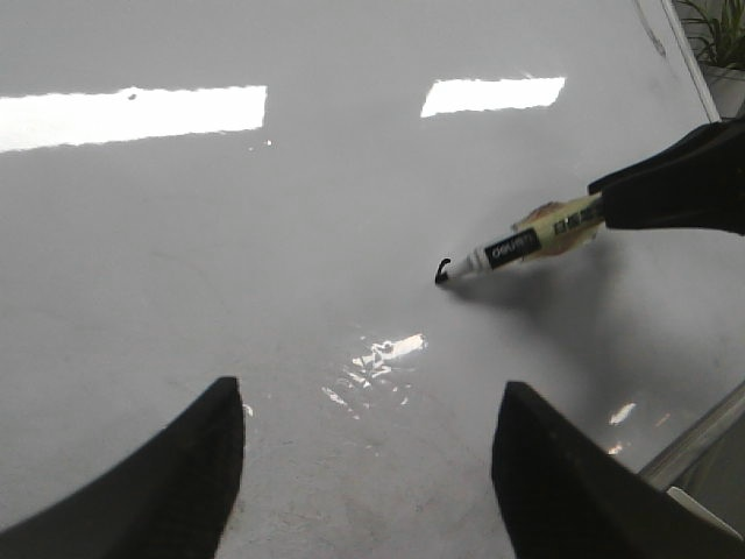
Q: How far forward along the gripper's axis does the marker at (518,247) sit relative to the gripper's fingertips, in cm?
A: 18.5 cm
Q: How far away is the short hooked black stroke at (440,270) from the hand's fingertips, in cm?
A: 21.0 cm
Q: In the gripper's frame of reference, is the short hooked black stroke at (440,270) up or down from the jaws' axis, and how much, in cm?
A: down 4.8 cm
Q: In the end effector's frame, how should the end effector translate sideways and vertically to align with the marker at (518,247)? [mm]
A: right 79 mm, down 30 mm
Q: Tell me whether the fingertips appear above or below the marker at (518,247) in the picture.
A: below
